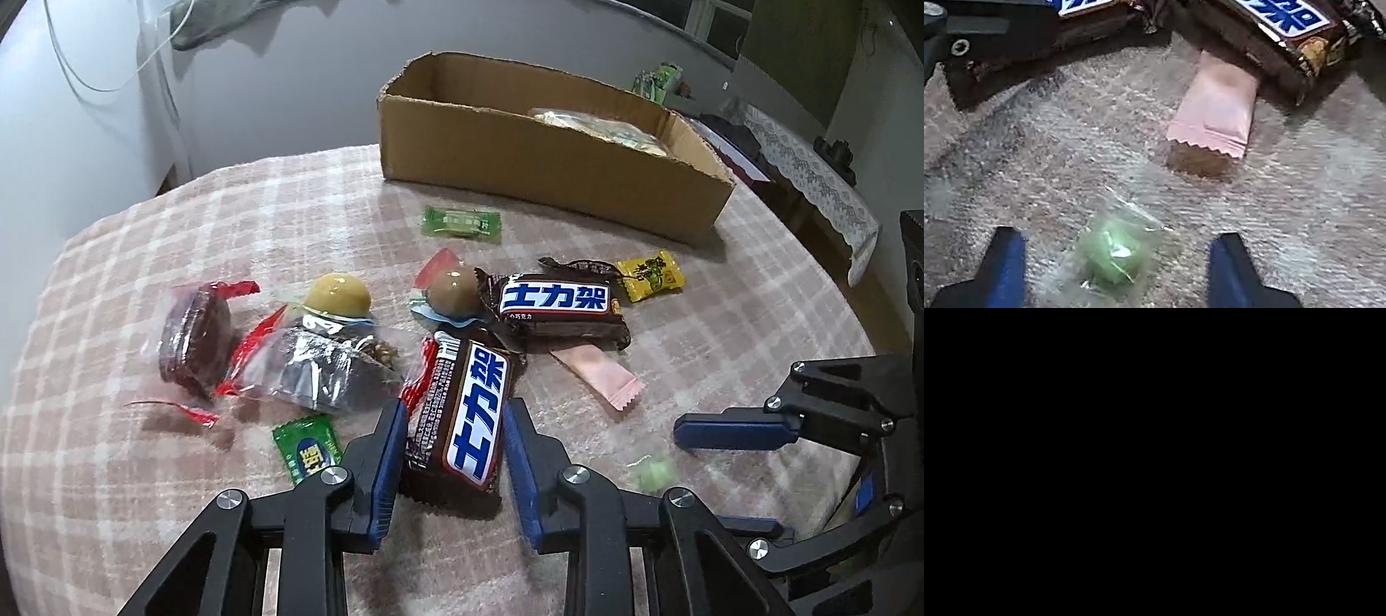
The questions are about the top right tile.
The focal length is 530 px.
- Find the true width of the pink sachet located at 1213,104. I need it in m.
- 0.021 m
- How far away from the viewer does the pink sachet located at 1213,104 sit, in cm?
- The depth is 15.2 cm.
